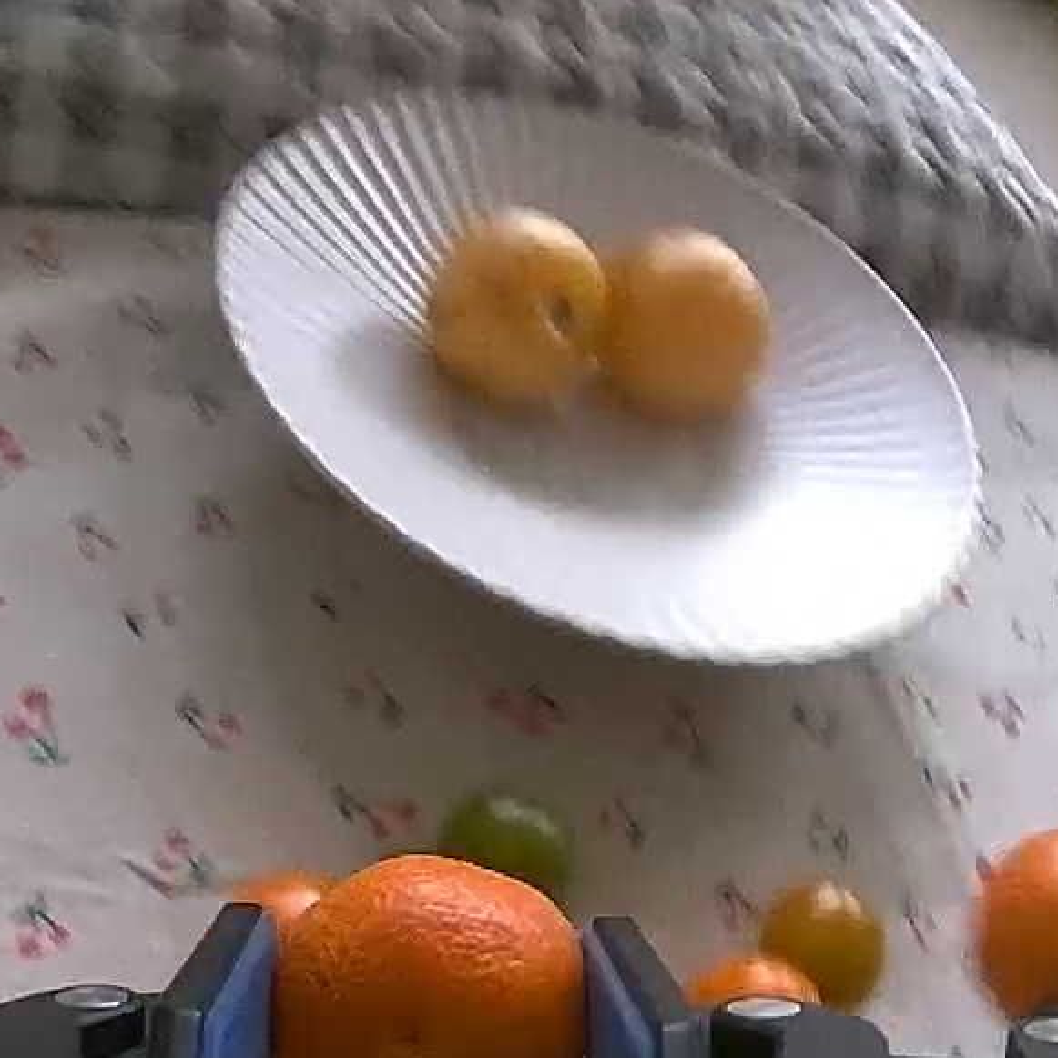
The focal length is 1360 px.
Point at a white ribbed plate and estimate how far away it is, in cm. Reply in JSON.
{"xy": [794, 530], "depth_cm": 34.6}
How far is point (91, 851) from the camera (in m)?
0.266
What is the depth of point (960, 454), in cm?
35.6
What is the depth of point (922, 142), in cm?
45.6
